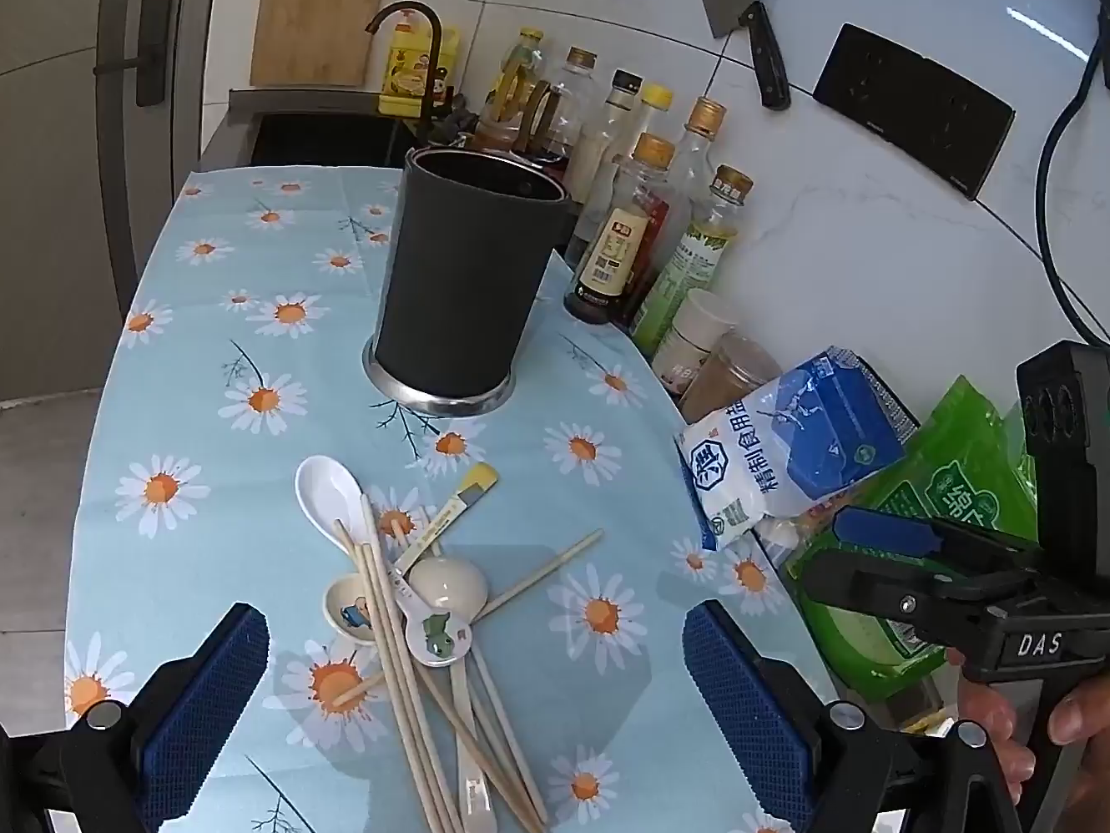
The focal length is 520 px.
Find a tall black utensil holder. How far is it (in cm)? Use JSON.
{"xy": [480, 224], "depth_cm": 26.8}
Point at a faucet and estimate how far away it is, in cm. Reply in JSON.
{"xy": [425, 118], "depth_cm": 90.3}
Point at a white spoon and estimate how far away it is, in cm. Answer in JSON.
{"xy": [438, 638], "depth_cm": 23.6}
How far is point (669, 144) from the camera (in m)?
0.37
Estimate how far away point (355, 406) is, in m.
0.35
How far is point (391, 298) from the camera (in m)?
0.33
